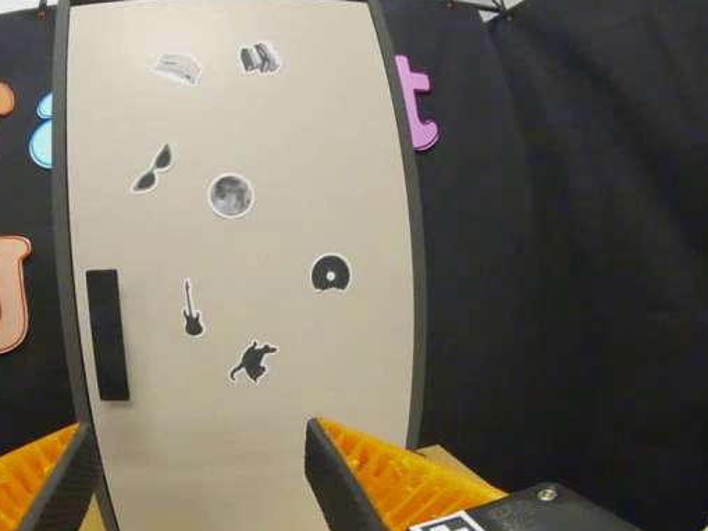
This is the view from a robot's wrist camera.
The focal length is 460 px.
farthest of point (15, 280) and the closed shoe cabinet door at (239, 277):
point (15, 280)
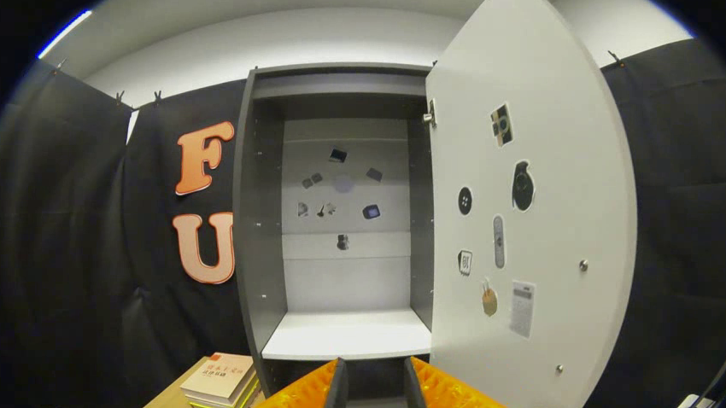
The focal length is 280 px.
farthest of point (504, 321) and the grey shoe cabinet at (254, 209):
grey shoe cabinet at (254, 209)
